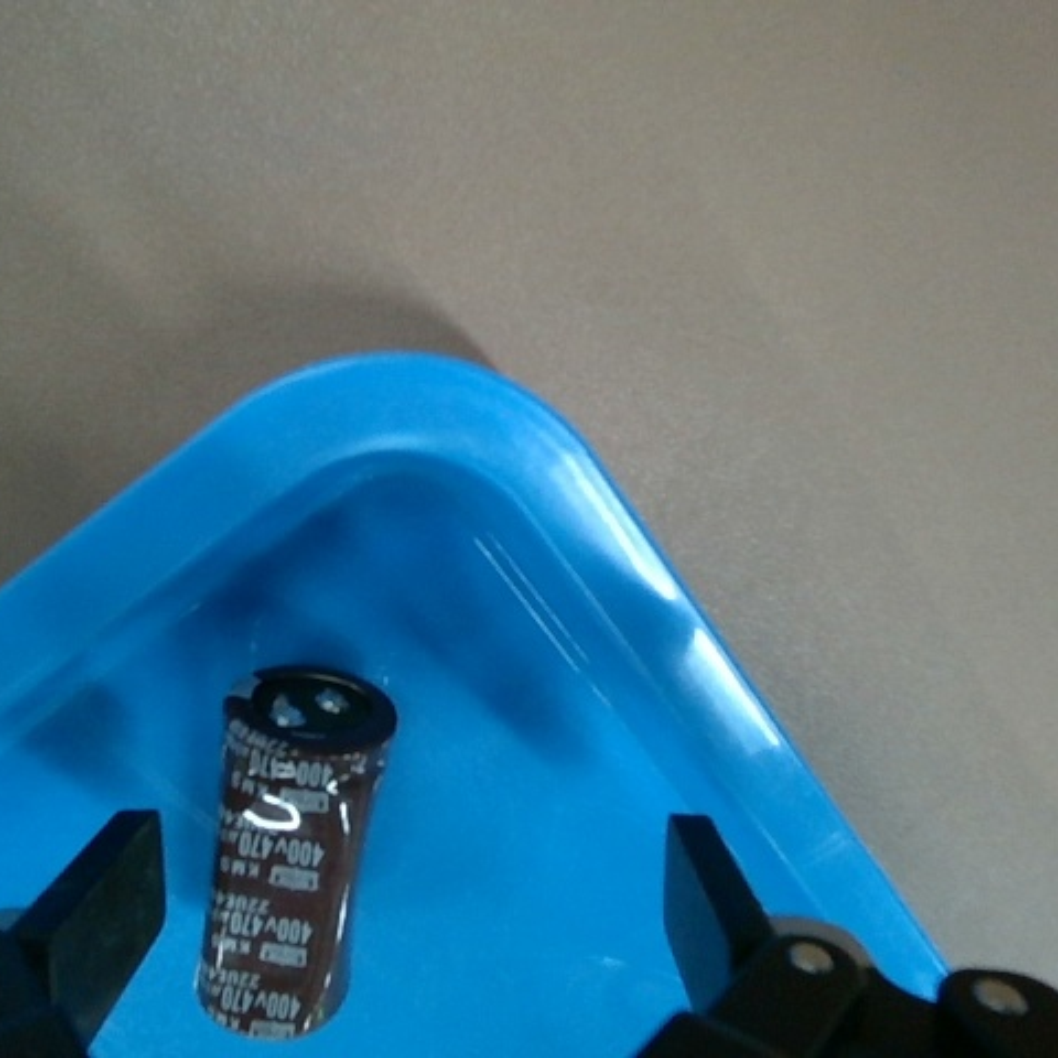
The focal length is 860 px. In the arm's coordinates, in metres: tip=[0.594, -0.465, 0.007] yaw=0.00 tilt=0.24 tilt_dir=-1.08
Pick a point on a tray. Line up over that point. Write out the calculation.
Tray: at (483, 441)
Spot straight below the gripper: (411, 829)
Gap right in the image ≈ 0.012 m
Gap up in the image ≈ 0.086 m
Image right, in the arm's axes = (cos(yaw), sin(yaw)) = (cos(0.00), sin(0.00)) = (1.000, 0.000)
Image up, in the arm's axes = (-sin(yaw), cos(yaw)) = (0.000, 1.000)
Move = gap right * image right + gap up * image up = 0.012 * (1.000, 0.000) + 0.086 * (0.000, 1.000) = (0.012, 0.086) m
New position = tip + move = (0.594, -0.465) + (0.012, 0.086) = (0.606, -0.379) m
Distance to move = sqrt(0.012^2 + 0.086^2) = 0.087 m
Lined up to begin with (within 0.02 m)? 0.087 >= 0.02, so no
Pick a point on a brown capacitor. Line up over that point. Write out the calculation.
Brown capacitor: at (294, 847)
Spot straight below the gripper: (411, 829)
Gap right in the image ≈ -0.020 m
Gap up in the image ≈ 0.018 m, after correcting for the viewing angle (in raw pixels, the point is below the landing spot)
Image right, in the arm's axes = (cos(yaw), sin(yaw)) = (cos(0.00), sin(0.00)) = (1.000, 0.000)
Image up, in the arm's axes = (-sin(yaw), cos(yaw)) = (0.000, 1.000)
Move = gap right * image right + gap up * image up = -0.020 * (1.000, 0.000) + 0.018 * (0.000, 1.000) = (-0.020, 0.018) m
New position = tip + move = (0.594, -0.465) + (-0.020, 0.018) = (0.574, -0.447) m
Distance to move = sqrt((-0.020)^2 + 0.018^2) = 0.027 m
Lined up to begin with (within 0.02 m)? 0.027 >= 0.02, so no
